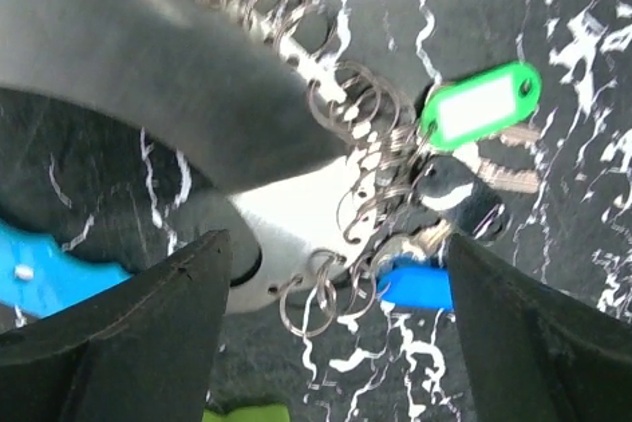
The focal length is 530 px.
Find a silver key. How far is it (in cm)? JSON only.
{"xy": [398, 247], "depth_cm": 20.5}
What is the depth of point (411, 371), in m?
0.24
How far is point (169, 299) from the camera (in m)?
0.10
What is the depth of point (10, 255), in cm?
16.3
